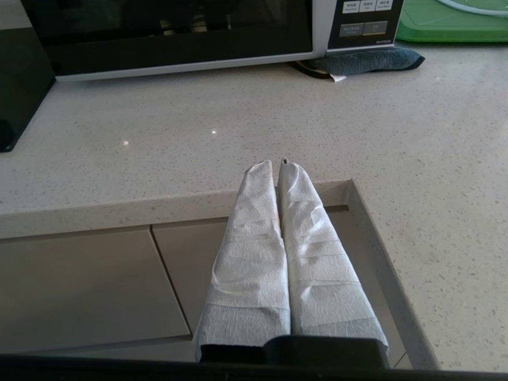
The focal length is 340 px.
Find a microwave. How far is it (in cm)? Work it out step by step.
Pixel: (109, 38)
Edge pixels: (39, 40), (393, 40)
Span in pixels = 393 − 39 = 354 px
Real span ≈ 48.7 cm
Distance from the camera = focal length × real span ÷ span in pixels = 340 × 48.7 ÷ 354 = 46.8 cm
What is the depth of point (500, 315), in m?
0.240
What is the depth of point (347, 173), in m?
0.347
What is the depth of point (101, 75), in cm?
48.0
